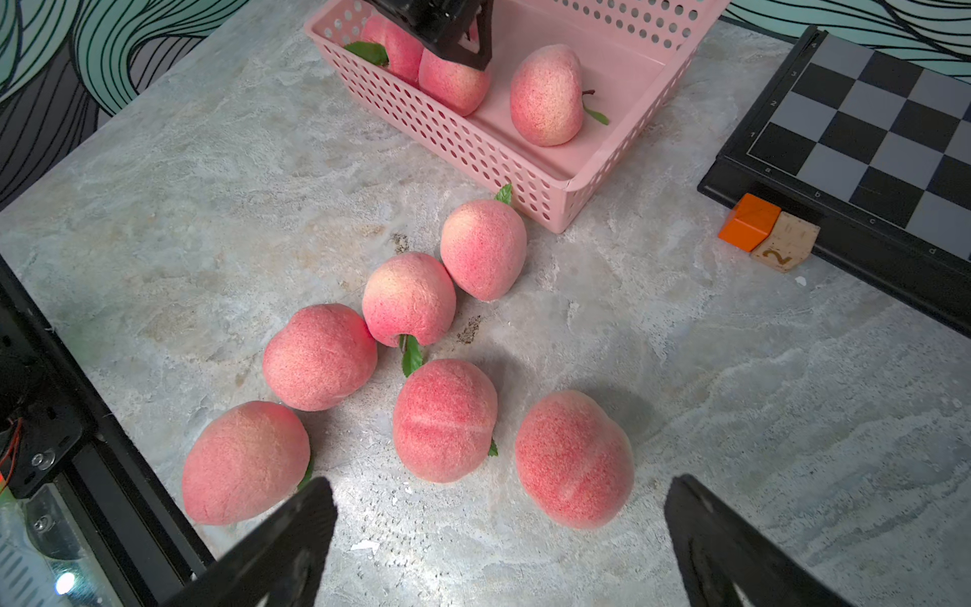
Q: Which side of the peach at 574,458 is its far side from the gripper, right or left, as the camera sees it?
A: right
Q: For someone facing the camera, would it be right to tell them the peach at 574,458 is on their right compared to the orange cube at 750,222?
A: yes
